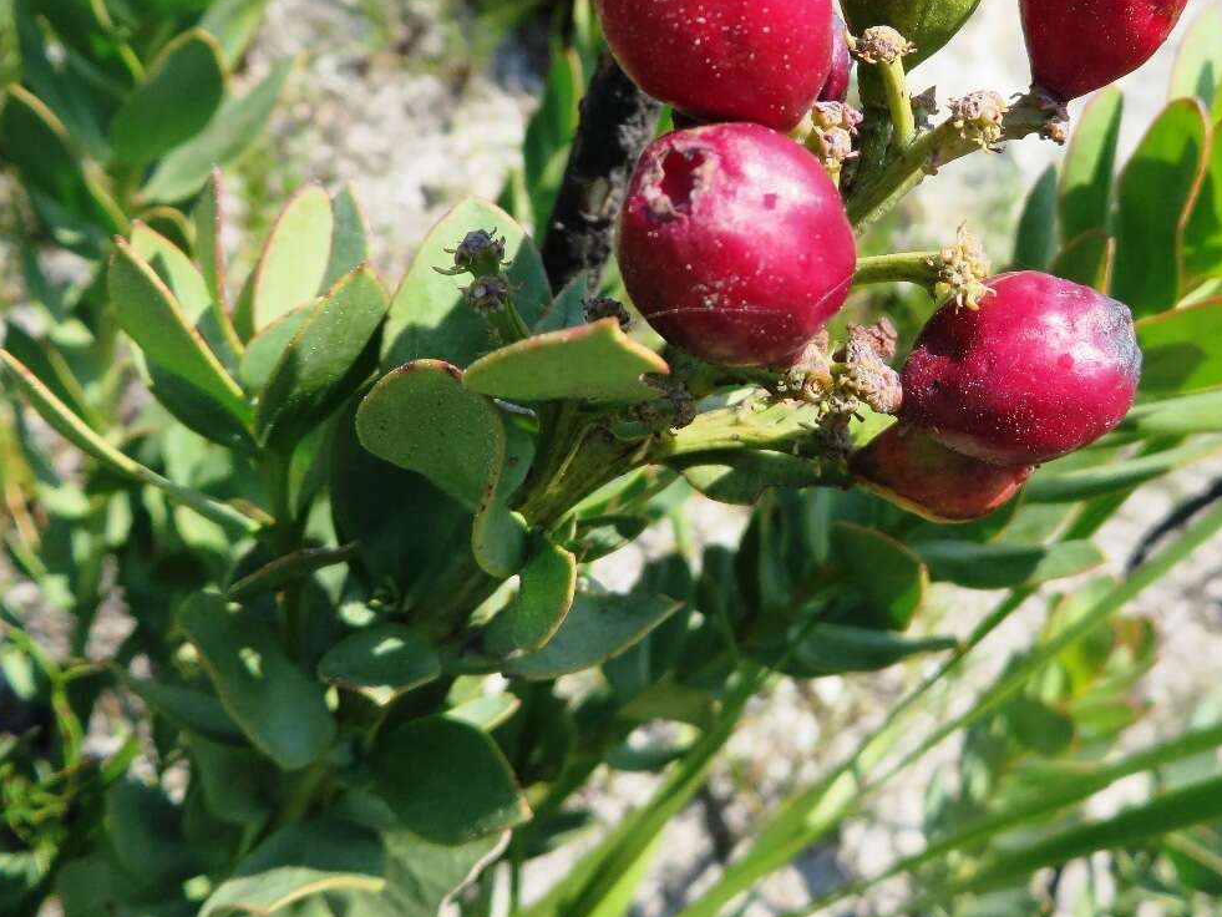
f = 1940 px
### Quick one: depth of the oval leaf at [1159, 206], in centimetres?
20.4 centimetres.

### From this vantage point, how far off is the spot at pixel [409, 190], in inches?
19.4 inches.

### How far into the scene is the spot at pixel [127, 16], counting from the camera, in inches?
10.1 inches.

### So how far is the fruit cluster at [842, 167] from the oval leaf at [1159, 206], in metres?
0.061 metres.

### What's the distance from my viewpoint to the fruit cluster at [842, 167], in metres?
0.153 metres.

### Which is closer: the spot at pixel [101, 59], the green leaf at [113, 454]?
The green leaf at [113, 454].

